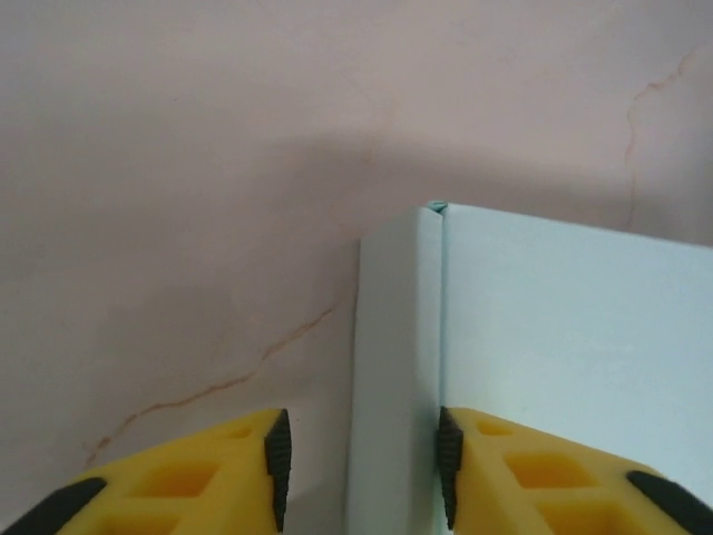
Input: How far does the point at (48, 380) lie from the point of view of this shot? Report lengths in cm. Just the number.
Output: 10.2
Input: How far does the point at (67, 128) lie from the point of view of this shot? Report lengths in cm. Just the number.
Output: 11.0
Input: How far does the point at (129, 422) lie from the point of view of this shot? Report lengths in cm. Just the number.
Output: 10.7
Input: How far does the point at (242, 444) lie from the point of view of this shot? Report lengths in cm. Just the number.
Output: 7.4
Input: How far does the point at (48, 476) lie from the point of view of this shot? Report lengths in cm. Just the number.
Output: 10.0
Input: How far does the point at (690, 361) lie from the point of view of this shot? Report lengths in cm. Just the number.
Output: 12.5
